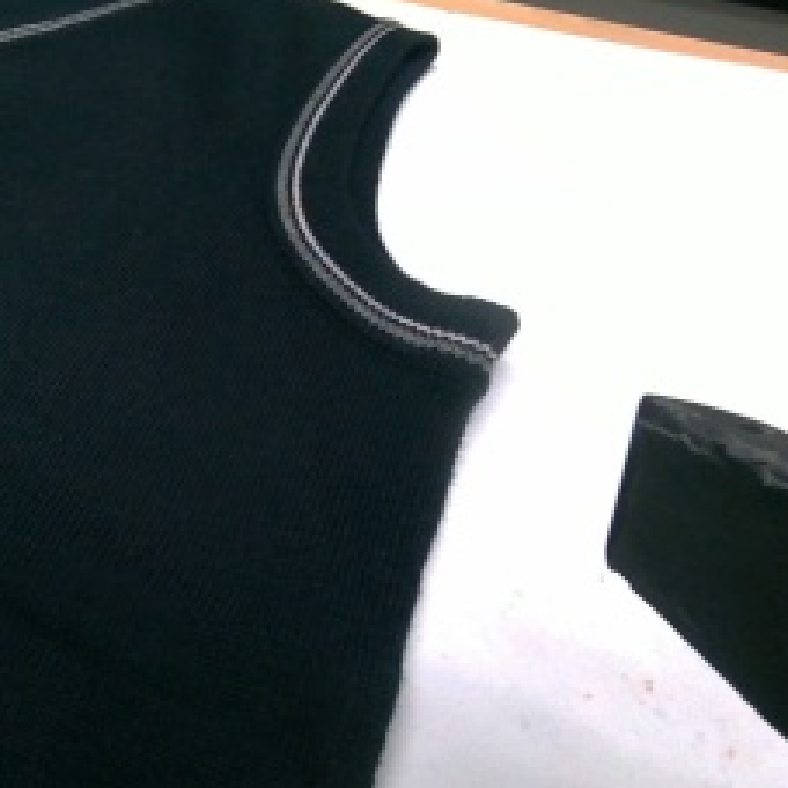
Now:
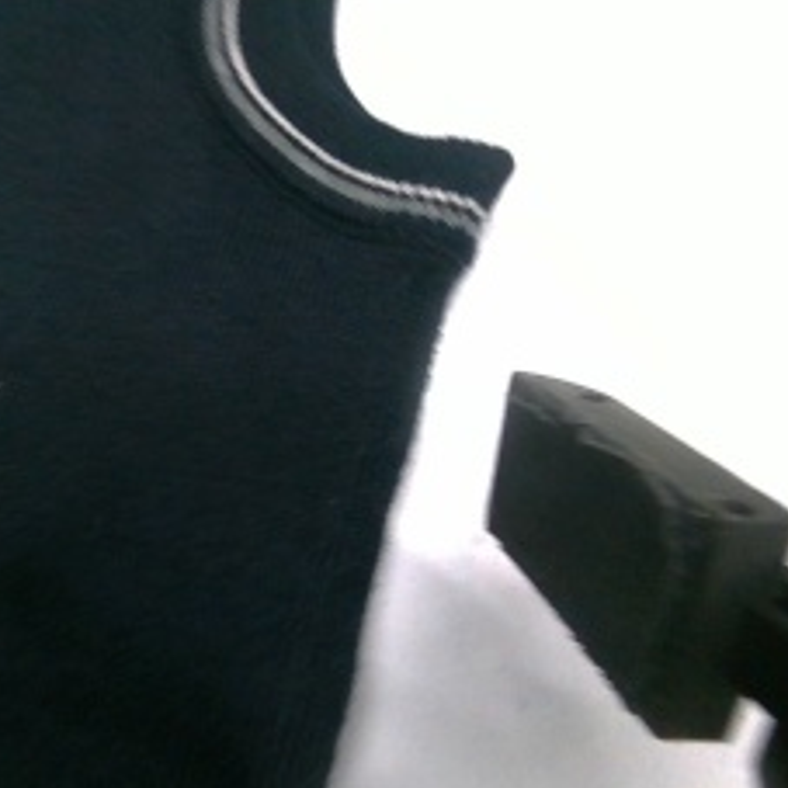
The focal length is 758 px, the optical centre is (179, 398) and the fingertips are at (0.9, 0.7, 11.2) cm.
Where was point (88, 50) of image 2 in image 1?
[184, 202]
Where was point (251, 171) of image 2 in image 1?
[314, 307]
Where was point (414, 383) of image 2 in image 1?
[443, 477]
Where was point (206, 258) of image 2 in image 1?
[276, 369]
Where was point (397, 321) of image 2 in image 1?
[427, 430]
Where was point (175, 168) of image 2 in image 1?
[252, 299]
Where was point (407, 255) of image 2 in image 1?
[437, 381]
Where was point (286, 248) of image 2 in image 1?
[340, 367]
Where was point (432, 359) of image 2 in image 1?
[456, 461]
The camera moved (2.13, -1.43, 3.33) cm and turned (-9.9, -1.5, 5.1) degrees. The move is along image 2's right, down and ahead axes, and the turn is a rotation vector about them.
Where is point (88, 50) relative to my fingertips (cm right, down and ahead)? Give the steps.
Same point in image 1: (184, 202)
Lens distortion: small
With the camera's turn undone = (184, 202) rotated by (9.9, 1.5, -5.1) degrees = (180, 54)
Parallax in x = 180 − 88 = 92 px
Pixels from centre = 180 − 179 = 1 px
Depth = (focal length × move right − pixels from centre × move ahead) ÷ parallax = (758 × 2.13 − 1 × 3.33) ÷ 92 = (1614.54 − 3.33) ÷ 92 = 1611.21 ÷ 92 = 17.5 cm
Right of the camera = (x − centre x) × depth ÷ focal length = (88 − 179) × 17.5 ÷ 758 = -2.1 cm
Down from the camera = (y − centre y) × depth ÷ focal length = (50 − 398) × 17.5 ÷ 758 = -8.0 cm
From the fingertips = (right, down, depth) − fingertips = (-2.1, -8.0, 17.5) − (0.9, 0.7, 11.2) = (-3.0, -8.7, 6.3) cm
Between the fingers? no
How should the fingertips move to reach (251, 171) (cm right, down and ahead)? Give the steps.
Same point in image 1: (314, 307)
Lens distortion: small
With the camera's turn undone = (314, 307) rotated by (9.9, 1.5, -5.1) degrees = (325, 156)
Parallax in x = 325 − 251 = 74 px
Pixels from centre = 325 − 179 = 146 px
Depth = (focal length × move right − pixels from centre × move ahead) ÷ parallax = (758 × 2.13 − 146 × 3.33) ÷ 74 = (1614.54 − 486.18) ÷ 74 = 1128.36 ÷ 74 = 15.2 cm
Right of the camera = (x − centre x) × depth ÷ focal length = (251 − 179) × 15.2 ÷ 758 = 1.4 cm
Down from the camera = (y − centre y) × depth ÷ focal length = (171 − 398) × 15.2 ÷ 758 = -4.6 cm
From the fingertips = (right, down, depth) − fingertips = (1.4, -4.6, 15.2) − (0.9, 0.7, 11.2) = (0.5, -5.3, 4.0) cm
Between the fingers? no
